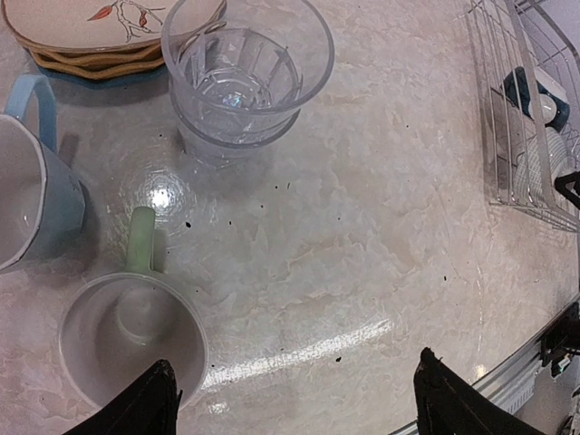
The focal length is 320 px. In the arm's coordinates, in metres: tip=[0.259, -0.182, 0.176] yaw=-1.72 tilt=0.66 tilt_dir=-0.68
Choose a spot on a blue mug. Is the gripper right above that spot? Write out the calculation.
Blue mug: pixel (55, 203)
Spot straight below the gripper: (218, 302)
Offset right in the picture ≈ -0.101 m
Offset up in the picture ≈ 0.065 m
Picture right, in the arm's axes = (cos(yaw), sin(yaw)) = (cos(-1.72), sin(-1.72)) = (-0.149, -0.989)
Picture up, in the arm's axes = (-sin(yaw), cos(yaw)) = (0.989, -0.149)
Move = offset right × picture right + offset up × picture up = -0.101 × (-0.149, -0.989) + 0.065 × (0.989, -0.149) = (0.079, 0.090) m
Goal = tip + move = (0.259, -0.182) + (0.079, 0.090) = (0.338, -0.092) m
Distance to move = √(0.079² + 0.090²) = 0.120 m
Lined up (within 0.02 m)? 0.120 ≥ 0.02, so no
